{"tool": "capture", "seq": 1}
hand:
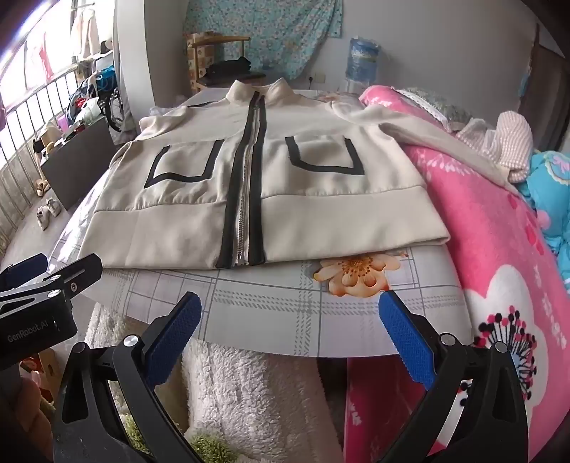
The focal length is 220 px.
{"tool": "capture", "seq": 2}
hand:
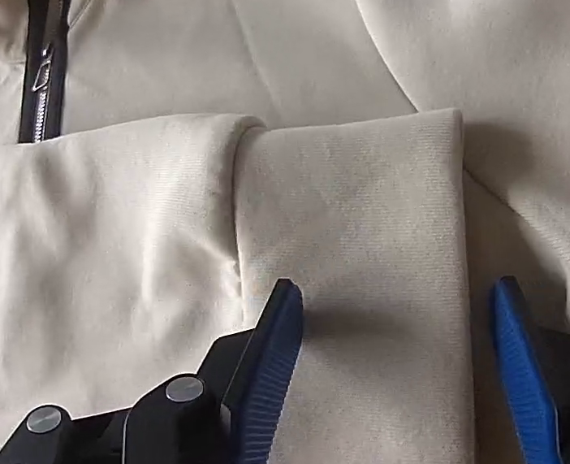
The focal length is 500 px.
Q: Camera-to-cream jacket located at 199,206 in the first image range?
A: 24.7 cm
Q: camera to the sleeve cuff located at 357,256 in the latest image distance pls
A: 12.6 cm
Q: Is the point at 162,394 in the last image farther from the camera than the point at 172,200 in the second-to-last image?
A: Nope
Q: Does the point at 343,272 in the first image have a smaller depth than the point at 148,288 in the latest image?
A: Nope
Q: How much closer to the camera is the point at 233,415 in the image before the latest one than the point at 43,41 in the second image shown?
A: 13.2 cm
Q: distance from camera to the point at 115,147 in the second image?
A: 19.9 cm
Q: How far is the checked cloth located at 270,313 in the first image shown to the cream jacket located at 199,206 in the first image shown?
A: 15.2 cm
